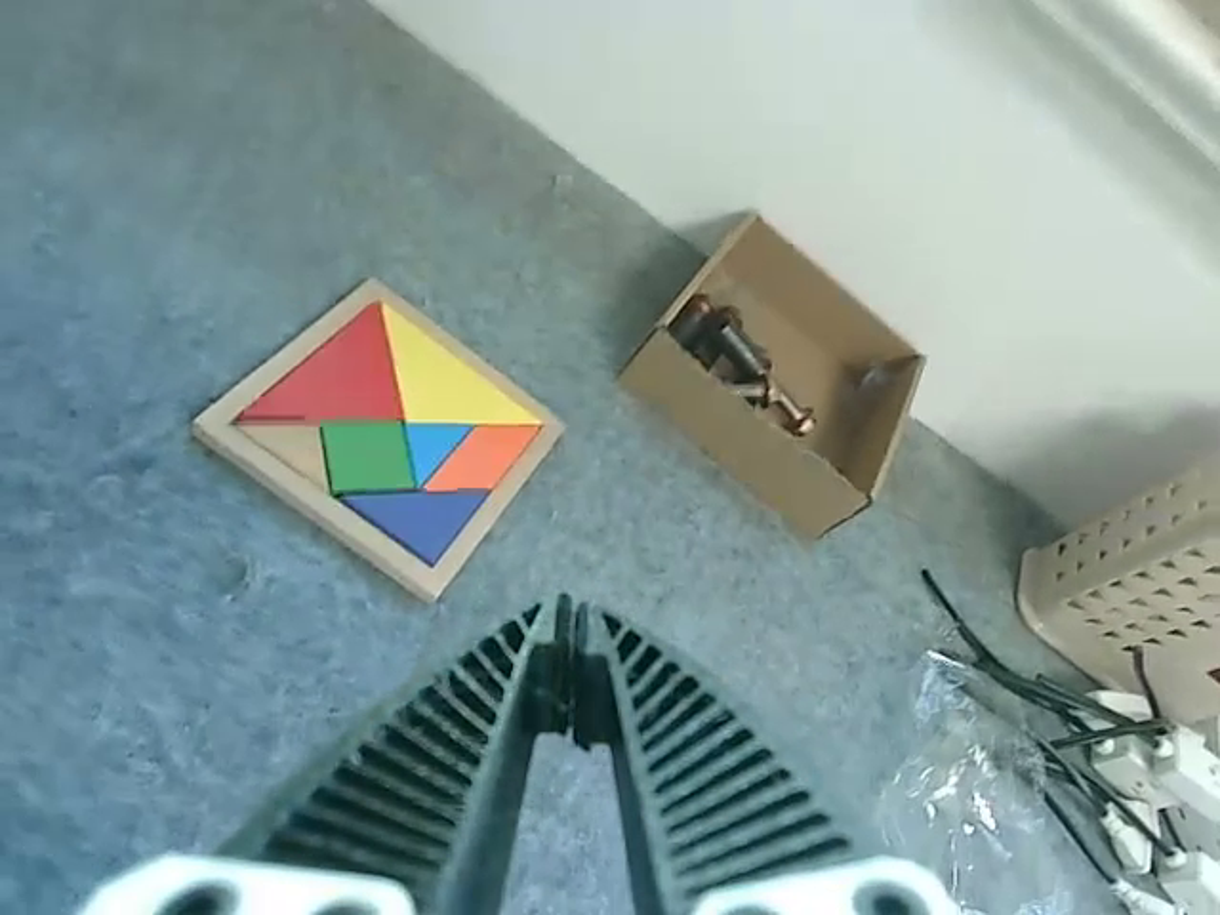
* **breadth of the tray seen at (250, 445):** 121 mm
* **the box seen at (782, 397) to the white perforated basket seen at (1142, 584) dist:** 234 mm
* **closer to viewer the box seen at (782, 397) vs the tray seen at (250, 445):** the tray
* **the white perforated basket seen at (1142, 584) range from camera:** 502 mm
